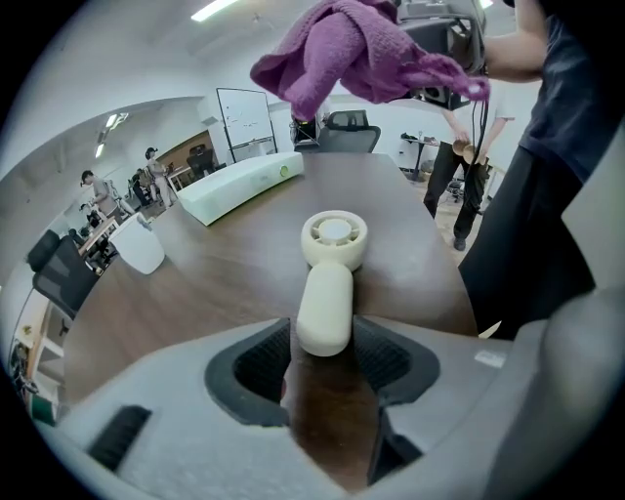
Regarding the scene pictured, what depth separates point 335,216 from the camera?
0.531ft

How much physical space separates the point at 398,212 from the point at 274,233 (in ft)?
0.715

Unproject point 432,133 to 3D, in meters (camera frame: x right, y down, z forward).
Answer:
(2.249, -2.246, 2.032)

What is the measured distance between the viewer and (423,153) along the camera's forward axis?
235.6cm

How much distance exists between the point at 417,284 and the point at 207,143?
4.452m

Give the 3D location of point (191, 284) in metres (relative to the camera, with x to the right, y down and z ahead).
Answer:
(-0.174, 0.052, 0.164)

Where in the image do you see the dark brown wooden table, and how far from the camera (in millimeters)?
(194, 292), 155 millimeters

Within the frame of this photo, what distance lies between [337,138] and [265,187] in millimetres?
1095

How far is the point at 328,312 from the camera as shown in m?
0.095

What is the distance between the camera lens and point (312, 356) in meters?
0.105

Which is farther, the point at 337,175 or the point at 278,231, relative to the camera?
the point at 337,175

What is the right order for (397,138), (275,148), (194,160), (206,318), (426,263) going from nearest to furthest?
(206,318), (426,263), (194,160), (397,138), (275,148)

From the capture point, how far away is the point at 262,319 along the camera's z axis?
0.130m

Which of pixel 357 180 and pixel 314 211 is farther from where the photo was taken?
pixel 357 180

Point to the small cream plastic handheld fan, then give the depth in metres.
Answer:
[327, 284], 0.110 metres

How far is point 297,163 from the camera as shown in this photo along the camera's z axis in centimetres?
39.9

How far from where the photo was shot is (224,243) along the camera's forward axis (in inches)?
8.68

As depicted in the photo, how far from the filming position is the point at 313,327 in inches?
3.46

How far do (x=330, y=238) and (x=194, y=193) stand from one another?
31.9cm
